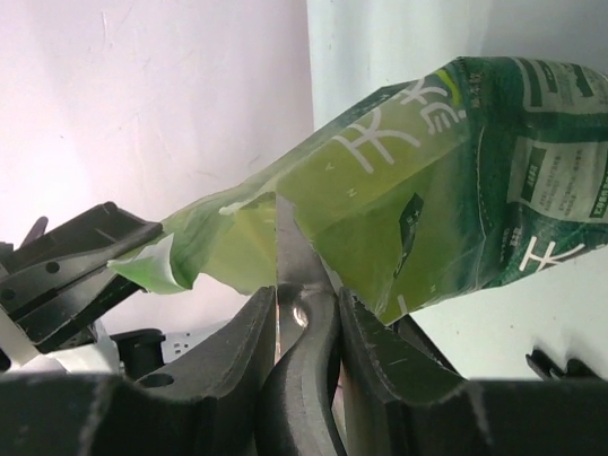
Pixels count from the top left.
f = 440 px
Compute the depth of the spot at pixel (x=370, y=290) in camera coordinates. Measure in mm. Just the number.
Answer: 197
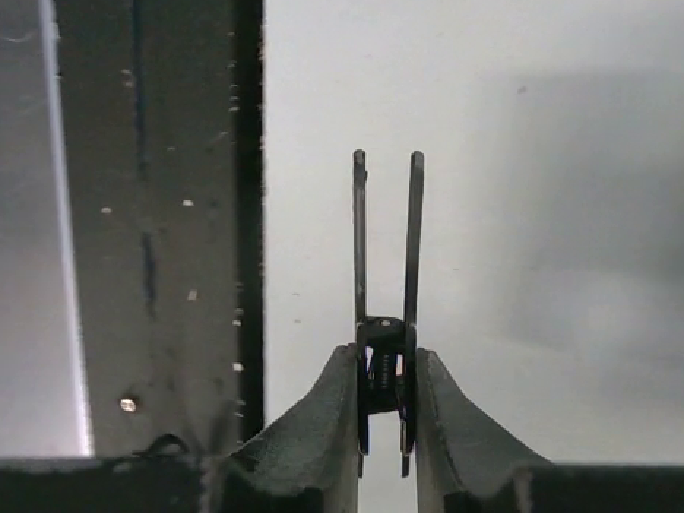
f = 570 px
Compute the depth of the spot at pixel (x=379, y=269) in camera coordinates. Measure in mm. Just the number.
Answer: 266
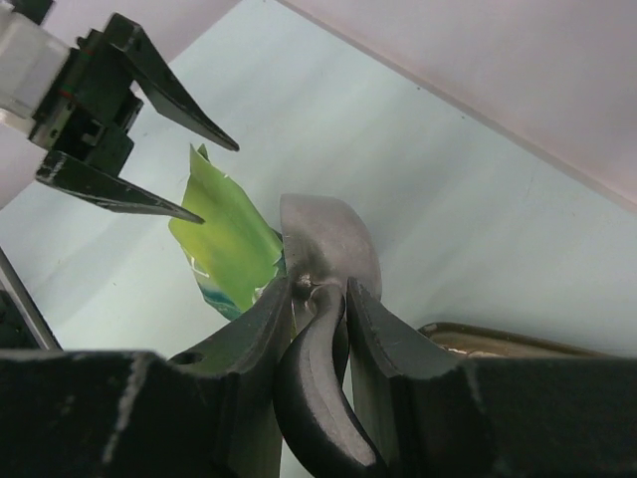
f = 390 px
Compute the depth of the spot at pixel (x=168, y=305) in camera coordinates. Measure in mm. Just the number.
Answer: 595
